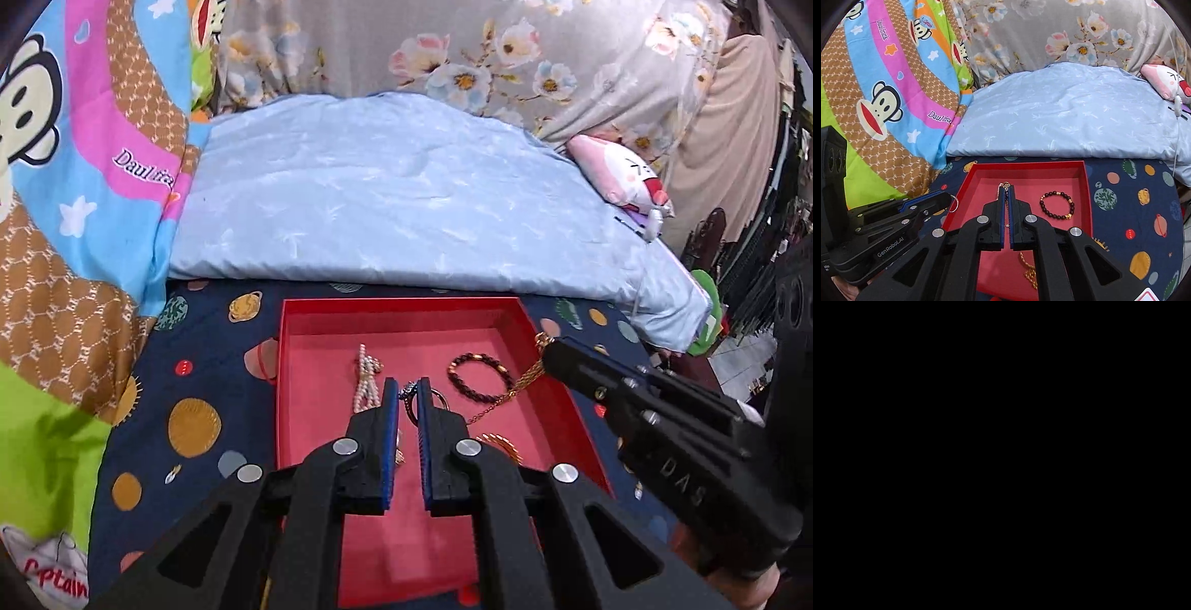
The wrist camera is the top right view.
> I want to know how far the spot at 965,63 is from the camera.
77.2 cm
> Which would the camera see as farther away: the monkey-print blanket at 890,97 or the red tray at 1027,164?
the monkey-print blanket
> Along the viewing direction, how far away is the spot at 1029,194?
28.0 cm
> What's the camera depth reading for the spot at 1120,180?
23.0 cm
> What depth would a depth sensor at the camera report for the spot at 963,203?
27.7 cm
